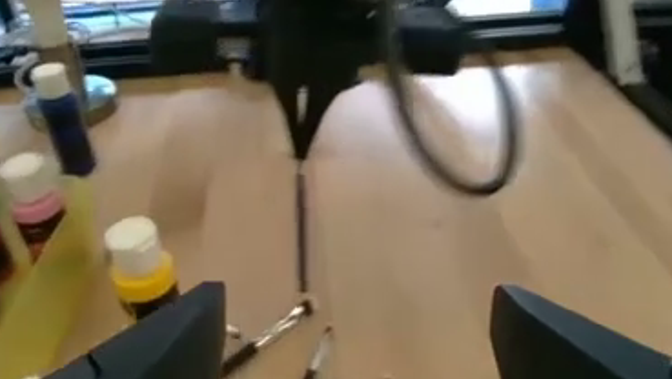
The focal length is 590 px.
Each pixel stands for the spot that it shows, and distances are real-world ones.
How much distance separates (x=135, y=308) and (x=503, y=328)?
0.868 feet

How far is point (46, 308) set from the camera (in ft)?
1.143

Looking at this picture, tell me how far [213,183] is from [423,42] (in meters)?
0.241

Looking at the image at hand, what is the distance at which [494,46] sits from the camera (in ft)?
2.388

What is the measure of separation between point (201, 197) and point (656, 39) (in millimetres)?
594

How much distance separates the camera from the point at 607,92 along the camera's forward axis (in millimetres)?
642

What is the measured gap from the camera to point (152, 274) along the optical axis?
1.027ft

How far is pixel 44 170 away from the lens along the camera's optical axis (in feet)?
1.210

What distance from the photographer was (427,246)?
0.445m

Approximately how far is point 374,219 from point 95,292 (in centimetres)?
21.7

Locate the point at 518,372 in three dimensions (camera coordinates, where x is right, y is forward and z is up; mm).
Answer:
(29, 96, -30)

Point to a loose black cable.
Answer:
(509, 133)

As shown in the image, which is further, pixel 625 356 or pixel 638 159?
pixel 638 159

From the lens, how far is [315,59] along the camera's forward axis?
0.303 meters

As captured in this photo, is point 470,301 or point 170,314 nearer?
point 170,314

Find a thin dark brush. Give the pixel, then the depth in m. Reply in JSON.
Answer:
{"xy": [301, 228], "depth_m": 0.465}

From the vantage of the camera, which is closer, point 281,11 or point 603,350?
point 603,350

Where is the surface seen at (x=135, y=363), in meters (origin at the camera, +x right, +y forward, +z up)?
(-0.025, 0.070, -0.021)

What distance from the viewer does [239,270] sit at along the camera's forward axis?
42.7 centimetres
